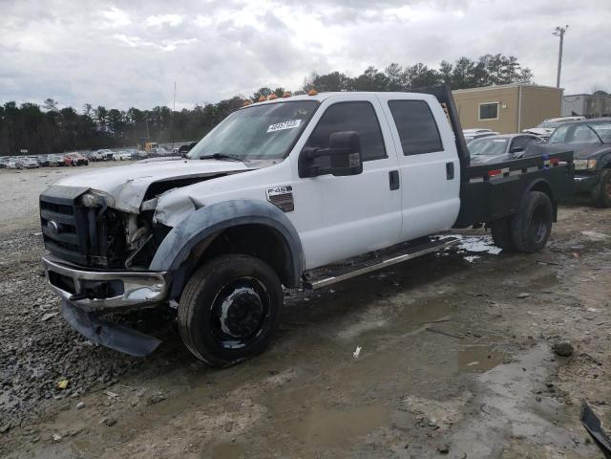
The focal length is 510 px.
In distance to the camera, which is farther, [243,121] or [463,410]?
[243,121]

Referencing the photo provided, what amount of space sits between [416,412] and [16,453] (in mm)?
2355

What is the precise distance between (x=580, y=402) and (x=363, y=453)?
1.45 m

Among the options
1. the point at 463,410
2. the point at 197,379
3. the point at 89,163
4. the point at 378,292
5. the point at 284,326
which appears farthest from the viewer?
the point at 89,163

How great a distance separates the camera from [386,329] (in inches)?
175

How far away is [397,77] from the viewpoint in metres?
69.8

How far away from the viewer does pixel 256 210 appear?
372cm

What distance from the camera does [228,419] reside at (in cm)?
314

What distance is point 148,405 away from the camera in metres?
3.38

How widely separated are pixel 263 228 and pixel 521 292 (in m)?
3.01

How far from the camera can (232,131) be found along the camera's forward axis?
4.95m

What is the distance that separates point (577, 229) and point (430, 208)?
4.27 meters

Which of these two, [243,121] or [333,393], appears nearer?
[333,393]

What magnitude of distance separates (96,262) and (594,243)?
6736mm

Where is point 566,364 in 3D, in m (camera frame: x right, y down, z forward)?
(1.86, 0.96, 3.62)

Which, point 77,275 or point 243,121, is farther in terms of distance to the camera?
point 243,121

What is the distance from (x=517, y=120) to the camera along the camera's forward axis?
37000 millimetres

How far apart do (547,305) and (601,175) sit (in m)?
6.29

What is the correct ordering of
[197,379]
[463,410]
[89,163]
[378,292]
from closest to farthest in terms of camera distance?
[463,410] < [197,379] < [378,292] < [89,163]

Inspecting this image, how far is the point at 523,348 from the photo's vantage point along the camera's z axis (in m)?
3.93

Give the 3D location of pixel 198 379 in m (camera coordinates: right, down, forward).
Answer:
(-0.78, 1.09, 3.70)

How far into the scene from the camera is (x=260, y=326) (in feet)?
12.8

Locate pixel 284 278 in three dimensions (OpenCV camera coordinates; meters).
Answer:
(-0.17, 0.40, 4.16)
